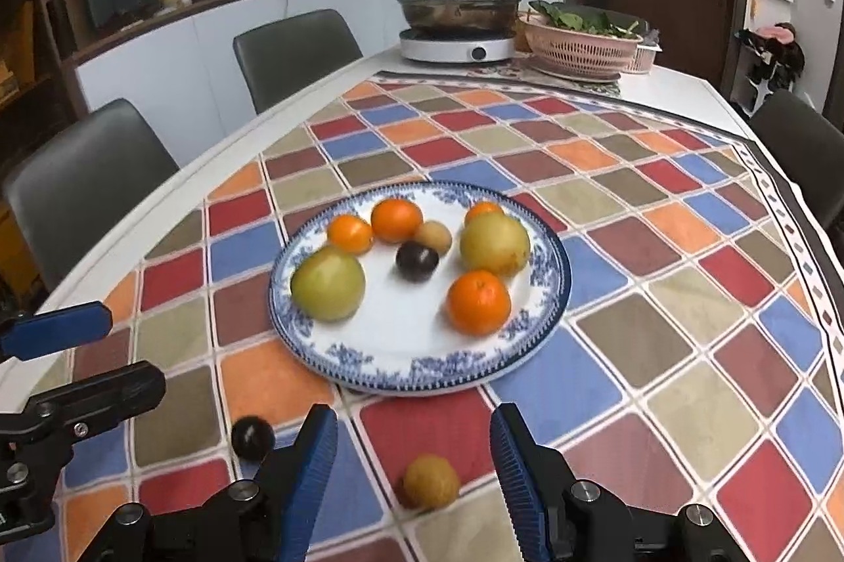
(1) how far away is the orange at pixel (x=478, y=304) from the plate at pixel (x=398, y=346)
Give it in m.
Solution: 0.056 m.
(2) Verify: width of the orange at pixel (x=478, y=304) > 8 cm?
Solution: No.
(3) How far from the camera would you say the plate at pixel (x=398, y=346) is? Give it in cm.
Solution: 25.0 cm.
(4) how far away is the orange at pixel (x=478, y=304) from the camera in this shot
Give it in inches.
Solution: 9.3 in.
